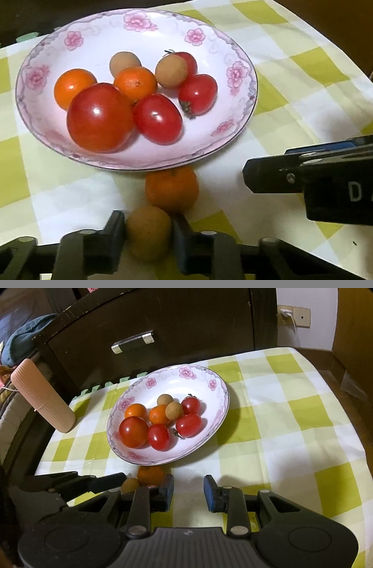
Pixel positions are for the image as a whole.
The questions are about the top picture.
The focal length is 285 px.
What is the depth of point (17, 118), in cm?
20.9
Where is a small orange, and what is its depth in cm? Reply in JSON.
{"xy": [171, 189], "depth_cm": 15.6}
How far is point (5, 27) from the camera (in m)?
0.258
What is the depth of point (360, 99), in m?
0.231
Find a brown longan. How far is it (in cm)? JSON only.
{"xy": [149, 233], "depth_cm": 13.7}
